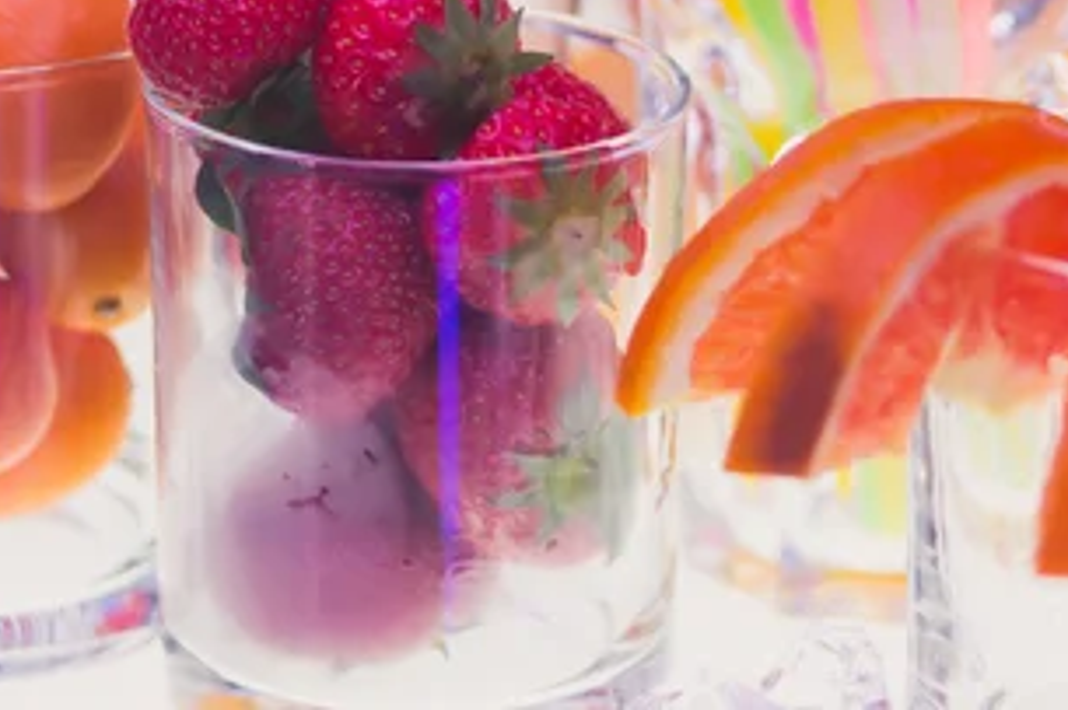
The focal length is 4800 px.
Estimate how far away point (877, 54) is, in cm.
72.0
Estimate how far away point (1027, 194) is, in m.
0.616
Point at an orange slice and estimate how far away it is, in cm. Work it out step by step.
Pixel: (901, 288)
Endpoints: (740, 470), (1052, 117)
Size in the image = √((1052 - 740)² + (470 - 117)²) = 471 px
Physical size ≈ 6.1 cm
Depth = focal length · physical size / size in the image = 4800 · 6.1 / 471 = 62.2 cm
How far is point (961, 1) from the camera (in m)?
0.716
